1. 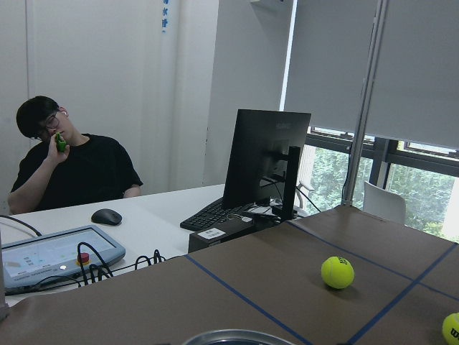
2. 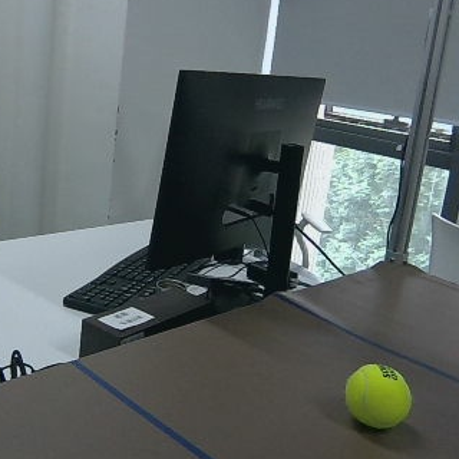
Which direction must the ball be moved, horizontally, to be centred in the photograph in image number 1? left
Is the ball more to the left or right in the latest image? right
